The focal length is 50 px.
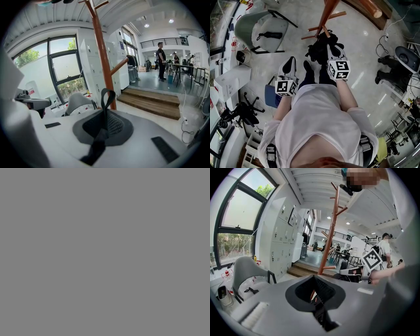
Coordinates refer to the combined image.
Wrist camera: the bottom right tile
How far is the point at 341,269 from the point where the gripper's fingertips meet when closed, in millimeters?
177

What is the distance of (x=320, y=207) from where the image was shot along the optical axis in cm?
156.6

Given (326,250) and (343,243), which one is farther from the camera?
(343,243)

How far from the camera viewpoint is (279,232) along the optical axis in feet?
2.58

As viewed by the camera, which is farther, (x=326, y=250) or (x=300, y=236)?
(x=300, y=236)

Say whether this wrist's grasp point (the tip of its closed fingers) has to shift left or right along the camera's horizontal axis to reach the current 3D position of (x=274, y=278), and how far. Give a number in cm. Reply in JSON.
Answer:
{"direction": "left", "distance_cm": 50.5}

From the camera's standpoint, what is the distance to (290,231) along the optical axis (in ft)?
3.68

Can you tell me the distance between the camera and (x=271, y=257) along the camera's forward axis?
76.3 cm

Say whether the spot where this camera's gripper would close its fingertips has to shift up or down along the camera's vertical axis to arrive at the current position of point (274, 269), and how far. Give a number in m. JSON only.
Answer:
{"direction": "down", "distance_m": 0.352}

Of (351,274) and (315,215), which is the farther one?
(315,215)

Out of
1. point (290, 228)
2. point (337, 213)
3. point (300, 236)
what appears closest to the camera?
point (337, 213)

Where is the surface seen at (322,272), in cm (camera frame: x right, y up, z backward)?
(5.9, -15.4, -33.5)

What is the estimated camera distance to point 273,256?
799mm

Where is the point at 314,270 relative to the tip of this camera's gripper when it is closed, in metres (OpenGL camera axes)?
(0.008, -0.654, -1.636)

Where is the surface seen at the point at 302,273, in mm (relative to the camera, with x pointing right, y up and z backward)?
(-361, -740, -1522)

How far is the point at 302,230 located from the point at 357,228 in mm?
5790

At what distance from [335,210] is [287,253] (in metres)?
1.37

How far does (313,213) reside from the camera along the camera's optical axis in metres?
4.71

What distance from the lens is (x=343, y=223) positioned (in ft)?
14.51

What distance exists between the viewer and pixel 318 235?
5.32 metres

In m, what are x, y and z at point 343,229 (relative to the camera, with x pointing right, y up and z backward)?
(3.174, 2.405, -4.585)

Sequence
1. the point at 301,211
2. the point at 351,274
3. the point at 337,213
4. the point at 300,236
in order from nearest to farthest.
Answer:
1. the point at 351,274
2. the point at 337,213
3. the point at 300,236
4. the point at 301,211

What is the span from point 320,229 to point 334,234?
1.59 meters

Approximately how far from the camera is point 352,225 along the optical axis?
418.4 centimetres

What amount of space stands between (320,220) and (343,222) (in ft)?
8.27

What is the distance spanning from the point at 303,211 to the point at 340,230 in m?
4.26

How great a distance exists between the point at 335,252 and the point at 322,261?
293.8cm
